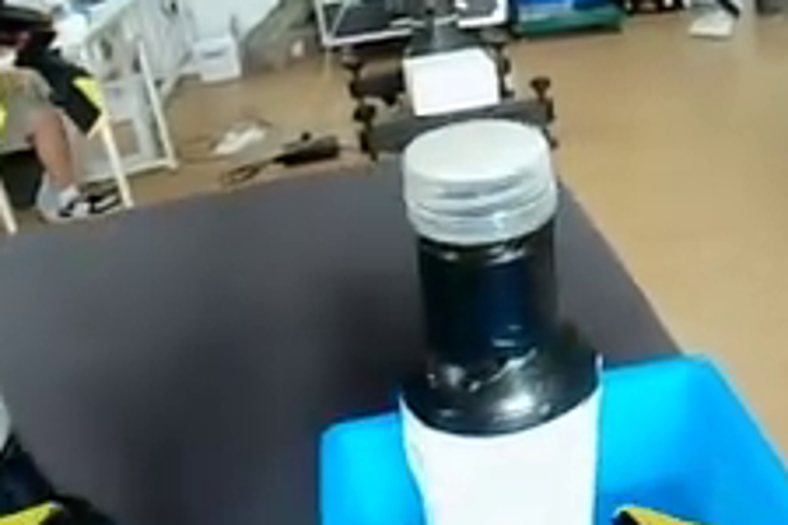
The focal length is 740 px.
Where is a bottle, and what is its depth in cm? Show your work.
Position in the image: (502, 404)
Endpoints: (408, 383), (597, 383)
Apparent size = 597 - 408 = 189 px
Real size ≈ 5.7 cm
Depth = focal length · real size / apparent size = 740 · 5.7 / 189 = 22.3 cm
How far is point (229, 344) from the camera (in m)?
0.490
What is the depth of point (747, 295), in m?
1.658
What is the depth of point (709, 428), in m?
0.283
